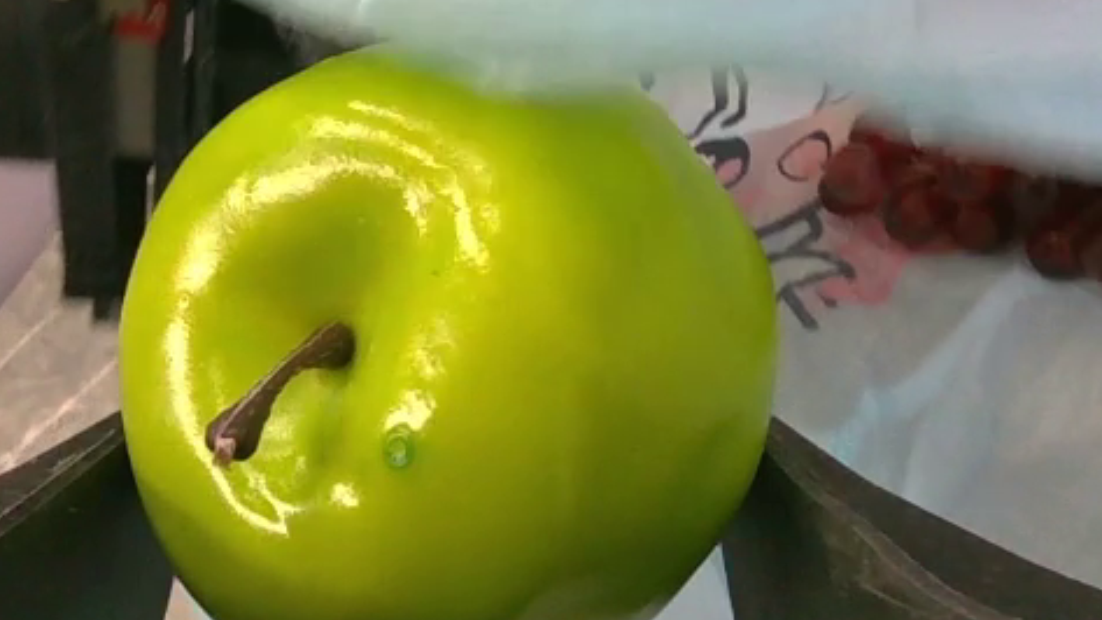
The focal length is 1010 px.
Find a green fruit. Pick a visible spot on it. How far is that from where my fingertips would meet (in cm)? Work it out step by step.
Where the fingertips would meet: at (452, 419), depth ≈ 14.9 cm
Green fruit: at (448, 506), depth ≈ 9.2 cm
Ahead = object depth - fingertip depth = 9.2 - 14.9 = -5.7 cm
Right of the fingertips ≈ 0.2 cm
Down from the fingertips ≈ 0.1 cm
Distance = √(ahead² + right² + down²) = √((-5.7)² + 0.2² + 0.1²) = 5.7 cm
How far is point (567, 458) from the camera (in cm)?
9.3
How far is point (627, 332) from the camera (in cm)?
9.6
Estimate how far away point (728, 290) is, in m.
0.105
